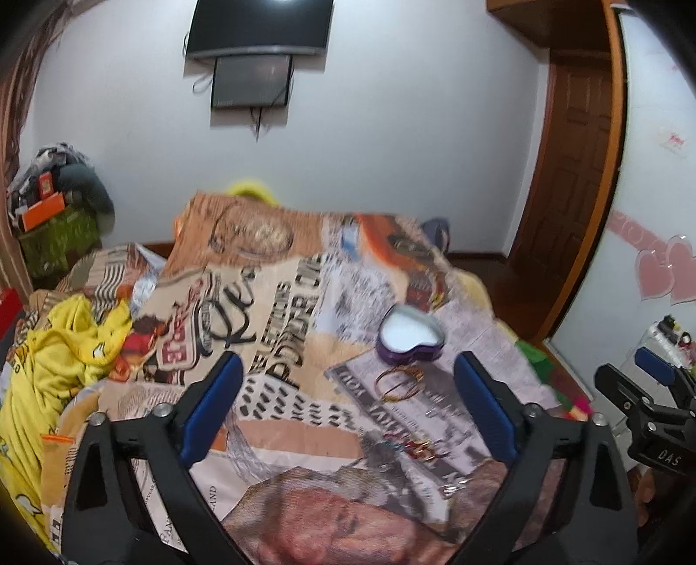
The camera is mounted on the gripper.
Input: 39mm of clearance, enough for the purple heart-shaped tin located at 410,336?
[A] Yes [B] No
Output: [B]
Input: what's the real distance the printed blanket located at 279,304 to the purple heart-shaped tin located at 410,336
[A] 206mm [B] 347mm
Output: [A]
